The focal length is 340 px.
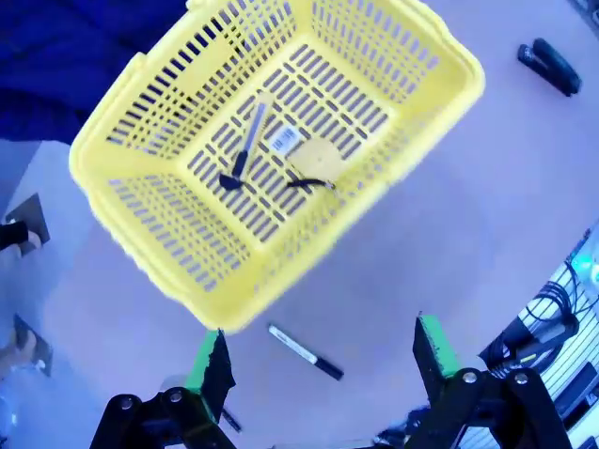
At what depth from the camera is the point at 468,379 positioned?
89 mm

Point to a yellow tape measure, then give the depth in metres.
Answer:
(315,162), 0.432 metres

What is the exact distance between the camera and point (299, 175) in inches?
17.91

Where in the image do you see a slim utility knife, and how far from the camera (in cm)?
[244, 150], 44.6 cm

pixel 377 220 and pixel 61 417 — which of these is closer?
pixel 377 220

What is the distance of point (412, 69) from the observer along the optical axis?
0.326 metres

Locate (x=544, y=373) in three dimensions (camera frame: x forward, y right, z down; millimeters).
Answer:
(600, 582, 351)

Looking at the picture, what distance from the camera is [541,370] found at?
0.585 meters

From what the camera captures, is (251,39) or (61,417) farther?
(61,417)

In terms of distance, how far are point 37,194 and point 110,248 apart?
153.2 centimetres

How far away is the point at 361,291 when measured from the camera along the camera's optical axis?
0.472m

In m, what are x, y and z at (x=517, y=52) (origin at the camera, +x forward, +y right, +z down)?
(0.412, 0.346, -0.275)

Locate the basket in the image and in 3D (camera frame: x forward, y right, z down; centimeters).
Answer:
(166, 234), at (34.3, -14.1, 1.0)

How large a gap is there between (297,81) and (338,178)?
0.149 metres

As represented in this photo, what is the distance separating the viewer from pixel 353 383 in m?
0.488

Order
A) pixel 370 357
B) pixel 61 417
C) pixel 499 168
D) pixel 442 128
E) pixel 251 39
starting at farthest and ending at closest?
pixel 61 417 > pixel 370 357 > pixel 499 168 > pixel 251 39 > pixel 442 128

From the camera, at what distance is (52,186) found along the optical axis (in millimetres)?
1478

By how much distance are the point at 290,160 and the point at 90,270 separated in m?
0.395

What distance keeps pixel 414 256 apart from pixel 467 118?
0.708 ft

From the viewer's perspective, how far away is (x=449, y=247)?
0.455 metres
